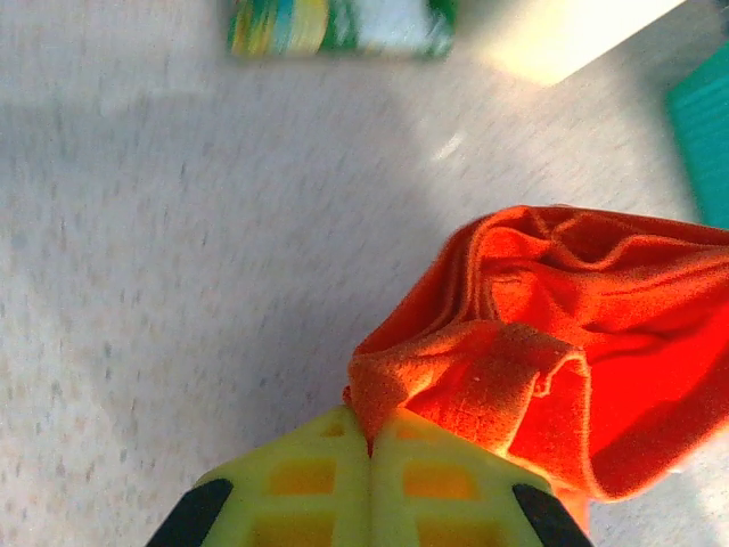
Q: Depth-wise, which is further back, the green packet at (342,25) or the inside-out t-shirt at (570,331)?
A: That's the green packet.
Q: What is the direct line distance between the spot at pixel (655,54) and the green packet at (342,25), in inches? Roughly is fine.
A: Somewhere around 14 in.
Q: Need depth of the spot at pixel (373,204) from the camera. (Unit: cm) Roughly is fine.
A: About 29 cm from the camera.
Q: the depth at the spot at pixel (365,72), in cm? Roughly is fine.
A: It's about 30 cm away.
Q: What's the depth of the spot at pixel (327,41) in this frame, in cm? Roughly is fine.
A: 28 cm or so.
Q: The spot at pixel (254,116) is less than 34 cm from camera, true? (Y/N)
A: Y.
